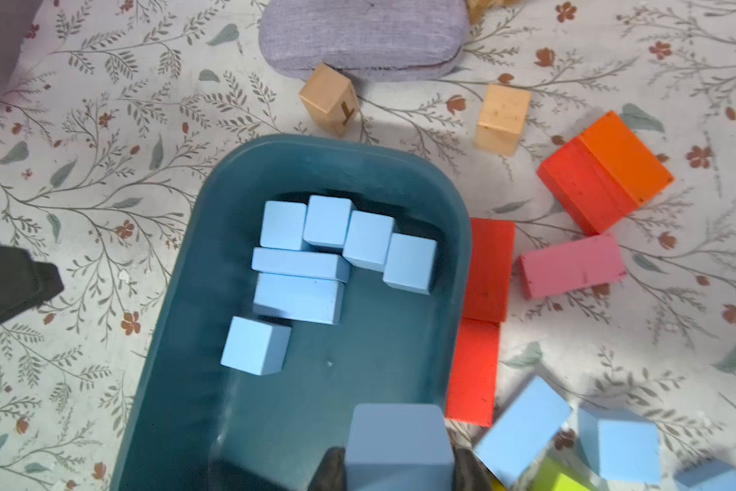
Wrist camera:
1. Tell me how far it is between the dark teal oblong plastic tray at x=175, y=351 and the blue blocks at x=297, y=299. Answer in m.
0.076 m
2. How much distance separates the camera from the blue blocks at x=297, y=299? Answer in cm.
22.5 cm
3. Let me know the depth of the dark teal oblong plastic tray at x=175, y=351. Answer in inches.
7.6 in
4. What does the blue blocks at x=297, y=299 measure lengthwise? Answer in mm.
64 mm
